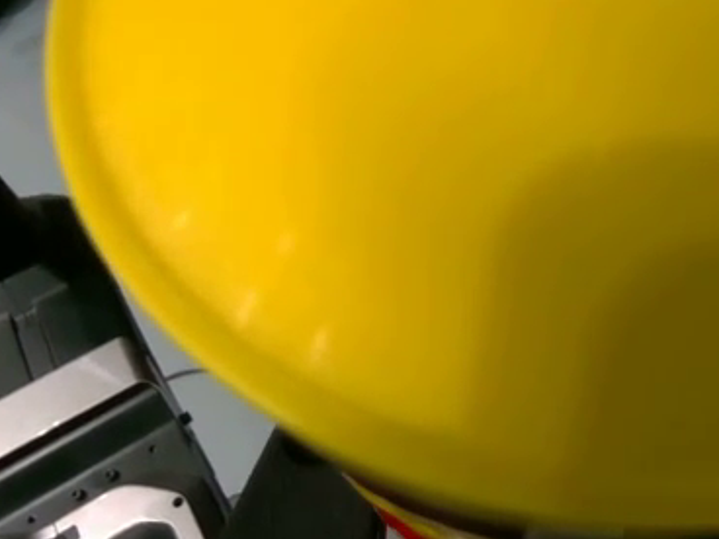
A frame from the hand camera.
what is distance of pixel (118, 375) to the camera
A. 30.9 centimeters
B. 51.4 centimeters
B
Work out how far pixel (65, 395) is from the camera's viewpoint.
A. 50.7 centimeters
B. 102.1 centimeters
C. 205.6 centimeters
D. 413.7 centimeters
A
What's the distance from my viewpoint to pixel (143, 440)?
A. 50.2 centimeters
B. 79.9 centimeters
A
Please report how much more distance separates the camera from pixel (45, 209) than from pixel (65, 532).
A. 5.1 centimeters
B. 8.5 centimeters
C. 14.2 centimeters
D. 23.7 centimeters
C
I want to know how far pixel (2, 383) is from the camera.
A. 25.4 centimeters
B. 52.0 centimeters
B
